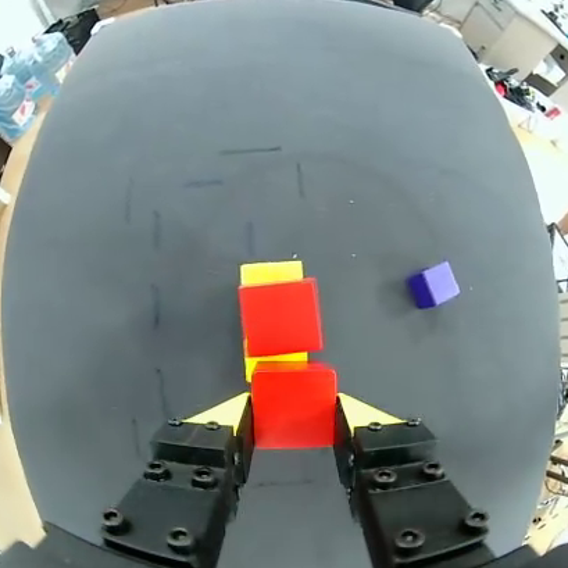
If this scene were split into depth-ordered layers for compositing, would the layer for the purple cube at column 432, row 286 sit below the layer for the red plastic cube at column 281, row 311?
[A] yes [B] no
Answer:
A
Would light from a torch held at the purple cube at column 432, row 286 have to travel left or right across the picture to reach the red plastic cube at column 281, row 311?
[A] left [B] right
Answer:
A
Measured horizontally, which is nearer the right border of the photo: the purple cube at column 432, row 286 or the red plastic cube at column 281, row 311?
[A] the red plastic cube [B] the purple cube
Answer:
B
